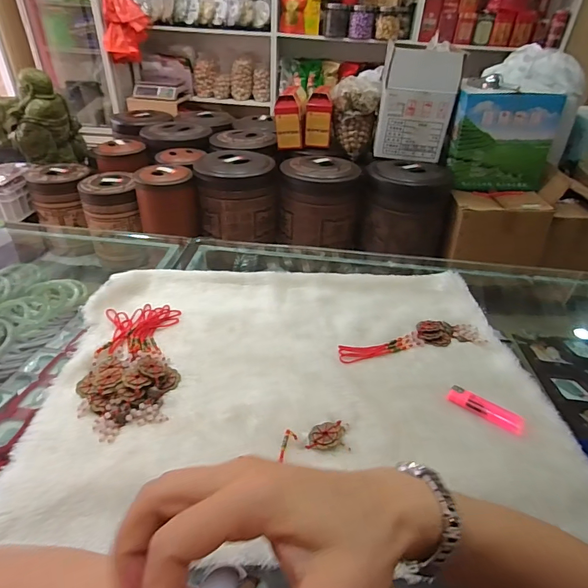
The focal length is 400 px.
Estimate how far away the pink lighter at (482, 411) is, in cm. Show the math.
Opposite edges: (448, 391), (524, 429)
Real size ~ 9.8 cm
Size in pixels = sqrt((524 - 448)**2 + (429 - 391)**2) = 85 px
Depth = focal length * real size / size in pixels = 400 * 9.8 / 85 = 46.1 cm
